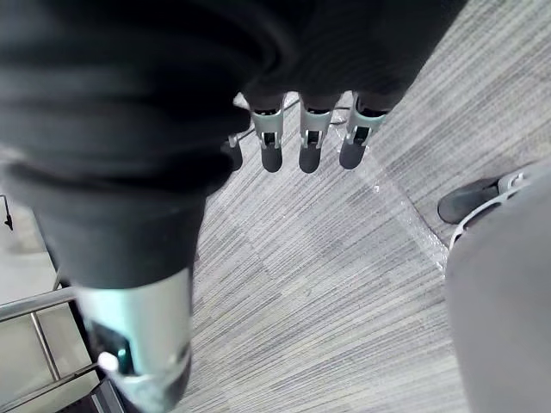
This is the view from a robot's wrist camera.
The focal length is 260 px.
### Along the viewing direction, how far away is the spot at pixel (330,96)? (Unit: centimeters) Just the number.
9.2

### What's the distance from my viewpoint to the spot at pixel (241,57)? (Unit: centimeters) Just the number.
5.6

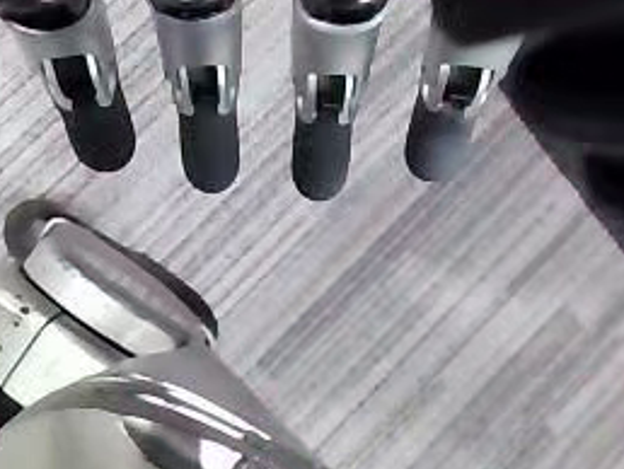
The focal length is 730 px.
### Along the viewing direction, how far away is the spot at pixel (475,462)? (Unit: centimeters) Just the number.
66.1

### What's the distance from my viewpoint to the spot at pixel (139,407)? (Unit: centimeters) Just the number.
20.9

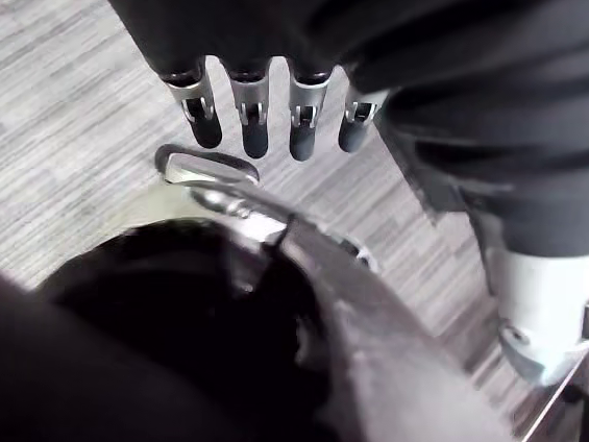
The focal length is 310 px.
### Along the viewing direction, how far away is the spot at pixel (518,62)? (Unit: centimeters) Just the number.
5.0

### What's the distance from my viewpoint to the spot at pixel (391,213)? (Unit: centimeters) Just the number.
74.1

